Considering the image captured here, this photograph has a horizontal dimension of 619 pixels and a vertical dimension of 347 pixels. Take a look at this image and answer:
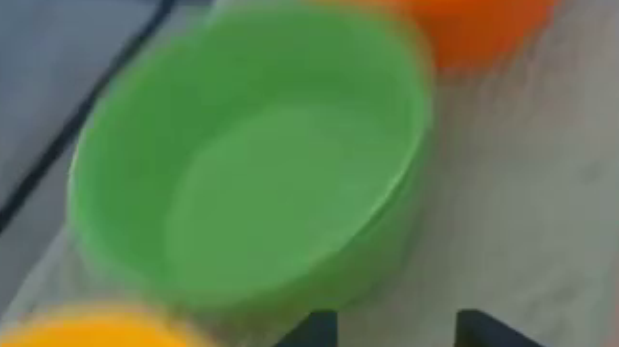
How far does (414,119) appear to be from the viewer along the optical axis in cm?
19.1

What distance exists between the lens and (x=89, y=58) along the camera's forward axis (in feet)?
6.963

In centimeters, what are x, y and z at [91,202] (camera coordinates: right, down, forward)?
(-6.9, 1.0, 20.1)

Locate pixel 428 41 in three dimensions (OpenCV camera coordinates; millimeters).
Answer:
(44, -49, 234)

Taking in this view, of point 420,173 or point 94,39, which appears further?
point 94,39

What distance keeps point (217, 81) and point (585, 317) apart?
15.3 centimetres

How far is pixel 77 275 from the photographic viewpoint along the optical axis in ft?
0.845

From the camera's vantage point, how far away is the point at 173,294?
0.171 meters

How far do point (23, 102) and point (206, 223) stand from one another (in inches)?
81.61

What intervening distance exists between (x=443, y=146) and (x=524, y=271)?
0.060 metres

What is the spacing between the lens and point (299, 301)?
17.7 cm

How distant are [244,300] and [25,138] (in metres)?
1.999

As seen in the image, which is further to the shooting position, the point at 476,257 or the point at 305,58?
the point at 305,58

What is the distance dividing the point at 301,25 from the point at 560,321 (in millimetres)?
133

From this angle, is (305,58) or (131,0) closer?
(305,58)

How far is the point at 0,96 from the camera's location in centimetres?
215.2

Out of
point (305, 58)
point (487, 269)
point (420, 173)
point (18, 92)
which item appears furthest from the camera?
point (18, 92)

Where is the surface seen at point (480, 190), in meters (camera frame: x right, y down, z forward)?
(0.060, 0.006, 0.217)

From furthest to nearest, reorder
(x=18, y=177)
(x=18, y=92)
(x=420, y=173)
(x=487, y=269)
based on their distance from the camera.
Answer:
(x=18, y=92)
(x=18, y=177)
(x=487, y=269)
(x=420, y=173)

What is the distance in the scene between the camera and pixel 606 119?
0.218 meters

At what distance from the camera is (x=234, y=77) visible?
241mm

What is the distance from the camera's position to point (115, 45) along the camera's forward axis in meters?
2.121

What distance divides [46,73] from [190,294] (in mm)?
2175
